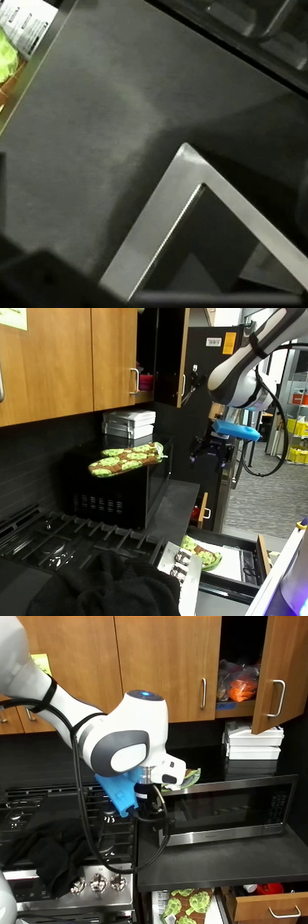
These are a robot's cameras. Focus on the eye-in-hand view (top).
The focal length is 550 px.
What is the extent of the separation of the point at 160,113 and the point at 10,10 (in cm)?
18.7

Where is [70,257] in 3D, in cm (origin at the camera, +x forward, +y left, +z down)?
(55.1, 8.4, 10.4)

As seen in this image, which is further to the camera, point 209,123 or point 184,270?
point 209,123

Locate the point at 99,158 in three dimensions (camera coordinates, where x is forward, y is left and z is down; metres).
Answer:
(0.517, 0.052, 0.004)

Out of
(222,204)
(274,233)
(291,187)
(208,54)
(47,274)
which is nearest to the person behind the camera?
(47,274)

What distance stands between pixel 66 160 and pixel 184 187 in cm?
11.0

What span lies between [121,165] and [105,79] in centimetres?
9.0

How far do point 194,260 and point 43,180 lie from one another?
0.156m

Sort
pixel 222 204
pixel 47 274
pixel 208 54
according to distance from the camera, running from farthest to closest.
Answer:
pixel 208 54 > pixel 222 204 > pixel 47 274

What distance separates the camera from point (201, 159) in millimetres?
485

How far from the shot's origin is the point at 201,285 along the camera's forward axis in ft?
1.438

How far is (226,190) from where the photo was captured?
448 mm

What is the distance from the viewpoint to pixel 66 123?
491 mm

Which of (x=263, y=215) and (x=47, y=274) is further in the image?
(x=263, y=215)

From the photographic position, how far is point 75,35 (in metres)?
0.457

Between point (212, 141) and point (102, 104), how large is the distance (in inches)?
4.73

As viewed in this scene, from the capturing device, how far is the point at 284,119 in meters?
0.565

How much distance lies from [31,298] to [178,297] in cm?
37.8

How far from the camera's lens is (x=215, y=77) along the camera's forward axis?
520mm

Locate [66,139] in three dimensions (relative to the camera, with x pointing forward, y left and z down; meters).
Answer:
(0.497, 0.080, -0.013)

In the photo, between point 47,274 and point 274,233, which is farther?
point 274,233

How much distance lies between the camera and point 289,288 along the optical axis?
376 millimetres

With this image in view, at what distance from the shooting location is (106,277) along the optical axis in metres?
0.534
